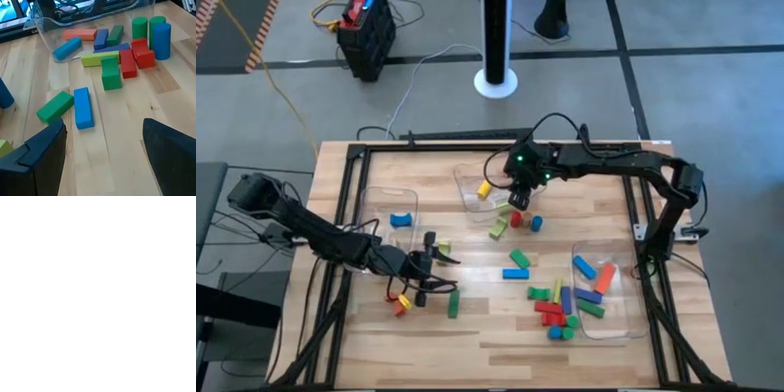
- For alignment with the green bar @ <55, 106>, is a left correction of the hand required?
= yes
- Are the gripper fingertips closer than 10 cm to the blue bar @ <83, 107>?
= no
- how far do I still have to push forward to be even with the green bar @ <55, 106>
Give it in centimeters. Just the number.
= 19.1
